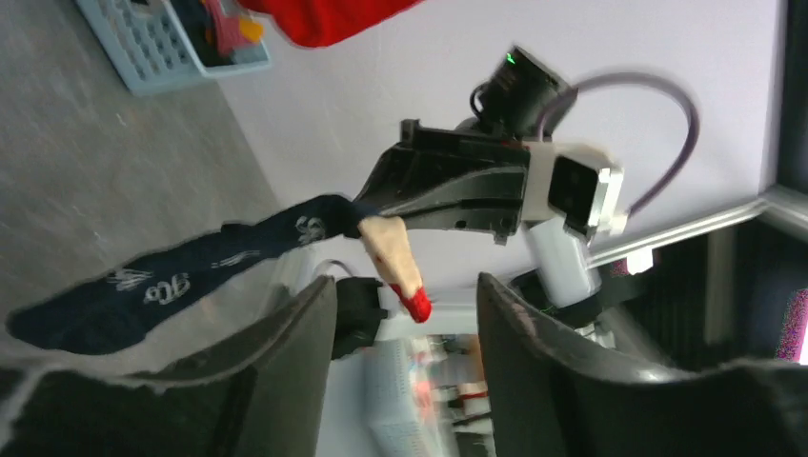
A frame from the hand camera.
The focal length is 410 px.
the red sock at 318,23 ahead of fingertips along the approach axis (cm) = 20.7
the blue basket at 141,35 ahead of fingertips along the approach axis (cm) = 31.0
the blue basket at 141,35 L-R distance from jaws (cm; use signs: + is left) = 25.2
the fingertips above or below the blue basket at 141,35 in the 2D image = below
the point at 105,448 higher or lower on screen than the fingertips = lower
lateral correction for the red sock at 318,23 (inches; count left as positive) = 2.3
